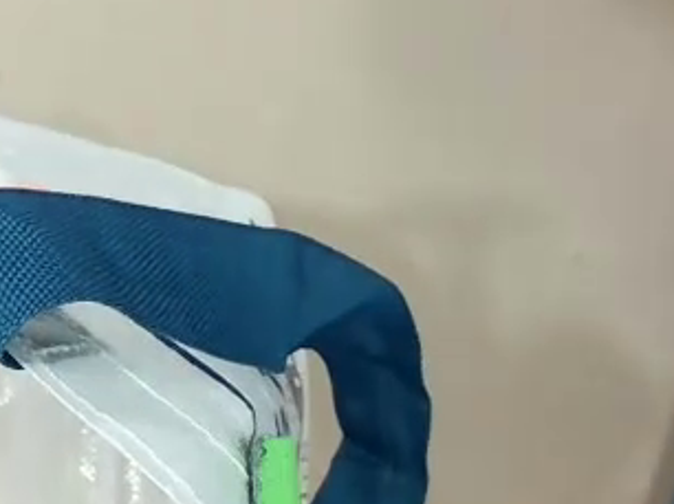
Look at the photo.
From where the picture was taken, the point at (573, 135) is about 353 mm away.
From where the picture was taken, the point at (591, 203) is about 346 mm away.
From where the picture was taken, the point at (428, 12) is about 380 mm away.
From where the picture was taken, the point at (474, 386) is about 347 mm away.
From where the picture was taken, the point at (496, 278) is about 353 mm away.
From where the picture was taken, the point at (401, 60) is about 380 mm away.
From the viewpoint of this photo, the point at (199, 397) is 134 mm away.
